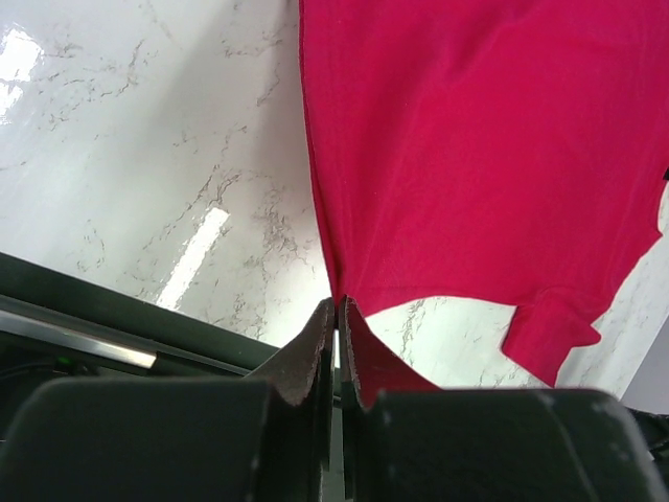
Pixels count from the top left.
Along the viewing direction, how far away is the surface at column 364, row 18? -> 0.25 metres
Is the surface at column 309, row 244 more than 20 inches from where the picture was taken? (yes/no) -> no
